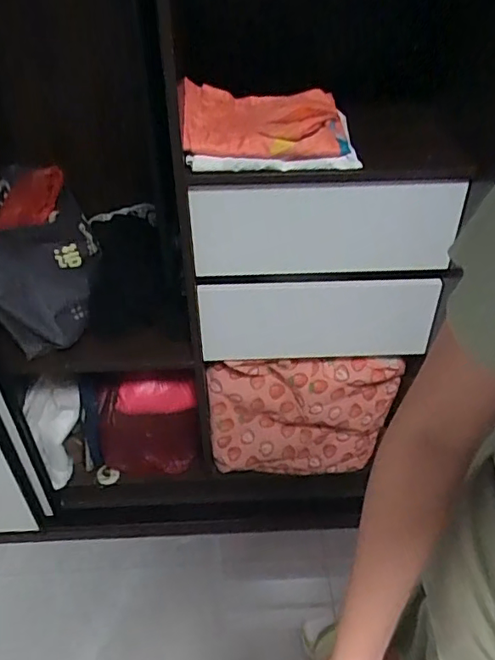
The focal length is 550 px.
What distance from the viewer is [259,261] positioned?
39.95 inches

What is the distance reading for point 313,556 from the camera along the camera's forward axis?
4.714ft

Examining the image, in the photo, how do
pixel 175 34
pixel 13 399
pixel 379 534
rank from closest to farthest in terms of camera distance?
pixel 379 534 < pixel 175 34 < pixel 13 399

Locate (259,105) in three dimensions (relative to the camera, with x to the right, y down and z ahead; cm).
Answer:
(2.1, -39.8, 97.1)

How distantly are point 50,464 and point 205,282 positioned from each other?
68.2cm

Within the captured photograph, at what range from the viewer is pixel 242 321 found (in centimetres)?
111.0

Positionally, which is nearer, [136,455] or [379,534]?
[379,534]

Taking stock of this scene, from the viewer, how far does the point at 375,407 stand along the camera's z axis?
1.348 m

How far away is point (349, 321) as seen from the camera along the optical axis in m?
1.127

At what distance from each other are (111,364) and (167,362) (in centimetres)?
12.0

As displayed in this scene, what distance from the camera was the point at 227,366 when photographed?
124.1 cm

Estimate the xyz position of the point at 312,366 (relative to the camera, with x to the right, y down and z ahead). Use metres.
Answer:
(0.147, 0.080, 1.233)

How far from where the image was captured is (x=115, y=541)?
1.426 meters

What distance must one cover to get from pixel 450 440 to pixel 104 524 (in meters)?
1.255

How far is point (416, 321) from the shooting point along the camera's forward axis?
1.126m

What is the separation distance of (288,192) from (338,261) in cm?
18.8

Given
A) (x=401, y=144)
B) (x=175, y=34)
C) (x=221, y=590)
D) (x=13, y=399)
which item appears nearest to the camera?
(x=175, y=34)

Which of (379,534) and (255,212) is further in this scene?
(255,212)

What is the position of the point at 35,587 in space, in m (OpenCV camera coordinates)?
(-0.525, 0.637, 1.387)

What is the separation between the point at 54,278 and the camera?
114.3cm

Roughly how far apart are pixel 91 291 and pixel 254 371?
40.0 centimetres

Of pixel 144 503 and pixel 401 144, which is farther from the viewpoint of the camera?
pixel 144 503

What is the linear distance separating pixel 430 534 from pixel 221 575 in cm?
111.3
